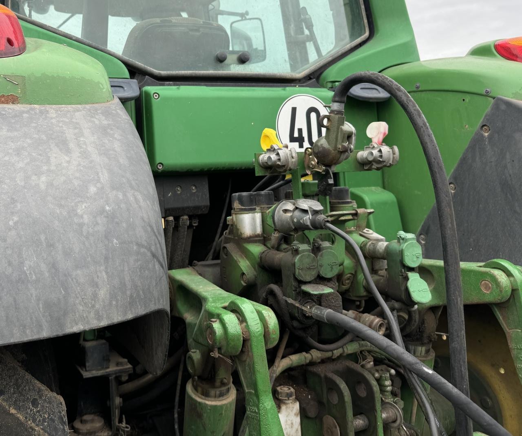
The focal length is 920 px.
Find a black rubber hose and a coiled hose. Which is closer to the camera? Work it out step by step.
Black rubber hose: at (297, 332), depth: about 267.5 cm
Coiled hose: at (180, 243), depth: about 313.4 cm
Compare the depths: 267.5 < 313.4
Closer: black rubber hose
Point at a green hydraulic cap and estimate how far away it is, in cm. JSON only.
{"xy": [410, 249], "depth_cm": 262.7}
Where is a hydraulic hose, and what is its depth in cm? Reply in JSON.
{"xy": [220, 223], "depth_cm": 333.9}
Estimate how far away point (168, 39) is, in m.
3.196
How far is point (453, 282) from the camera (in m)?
2.406
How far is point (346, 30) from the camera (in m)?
3.543
